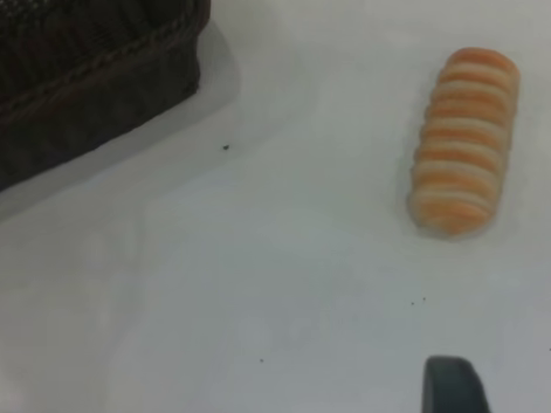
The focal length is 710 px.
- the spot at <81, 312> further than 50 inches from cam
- no
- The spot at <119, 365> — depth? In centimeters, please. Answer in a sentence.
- The spot at <119, 365> is at a depth of 50.1 centimeters.
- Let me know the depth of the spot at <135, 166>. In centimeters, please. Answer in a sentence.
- The z-distance from the camera to the spot at <135, 166> is 56.8 centimeters.
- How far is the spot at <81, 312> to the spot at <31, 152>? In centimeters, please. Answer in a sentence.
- The vector from the spot at <81, 312> to the spot at <31, 152> has a length of 12.2 centimeters.
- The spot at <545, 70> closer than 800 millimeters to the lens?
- yes
